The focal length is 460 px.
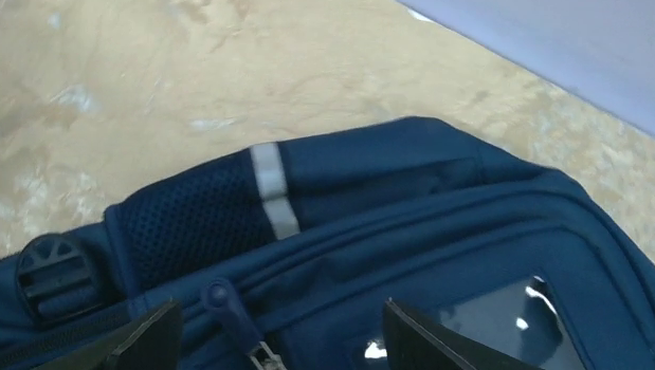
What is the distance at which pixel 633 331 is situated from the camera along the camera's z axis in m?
0.18

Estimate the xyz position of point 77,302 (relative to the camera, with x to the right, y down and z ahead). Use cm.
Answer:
(-10.1, 4.8, 17.7)

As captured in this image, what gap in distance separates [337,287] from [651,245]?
20.2 centimetres

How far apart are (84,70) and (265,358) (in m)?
0.18

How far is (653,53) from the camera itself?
0.27 meters

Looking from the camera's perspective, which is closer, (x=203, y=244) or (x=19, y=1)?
(x=203, y=244)

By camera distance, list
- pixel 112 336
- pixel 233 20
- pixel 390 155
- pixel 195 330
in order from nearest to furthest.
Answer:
pixel 112 336, pixel 195 330, pixel 390 155, pixel 233 20

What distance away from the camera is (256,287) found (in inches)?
6.83

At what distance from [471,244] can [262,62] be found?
0.15m

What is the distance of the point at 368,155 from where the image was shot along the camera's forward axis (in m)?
0.20

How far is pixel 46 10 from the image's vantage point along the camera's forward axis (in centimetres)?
23.7

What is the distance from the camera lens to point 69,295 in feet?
0.58

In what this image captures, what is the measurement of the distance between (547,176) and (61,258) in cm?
20.1

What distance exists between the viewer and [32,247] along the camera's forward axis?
0.571 ft

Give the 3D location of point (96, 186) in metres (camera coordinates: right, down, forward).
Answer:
(-0.117, 0.001, 0.223)

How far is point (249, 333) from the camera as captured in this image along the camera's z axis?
6.44 inches

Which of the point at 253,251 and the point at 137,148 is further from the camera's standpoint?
the point at 137,148

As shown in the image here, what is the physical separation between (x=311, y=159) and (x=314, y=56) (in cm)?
8.4

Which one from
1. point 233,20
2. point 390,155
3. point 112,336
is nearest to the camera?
point 112,336

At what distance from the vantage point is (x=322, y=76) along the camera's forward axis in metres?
0.26

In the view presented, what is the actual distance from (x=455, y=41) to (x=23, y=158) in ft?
0.80

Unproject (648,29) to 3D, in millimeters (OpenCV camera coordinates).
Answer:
(178, -87, 270)

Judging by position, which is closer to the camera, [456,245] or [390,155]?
[456,245]
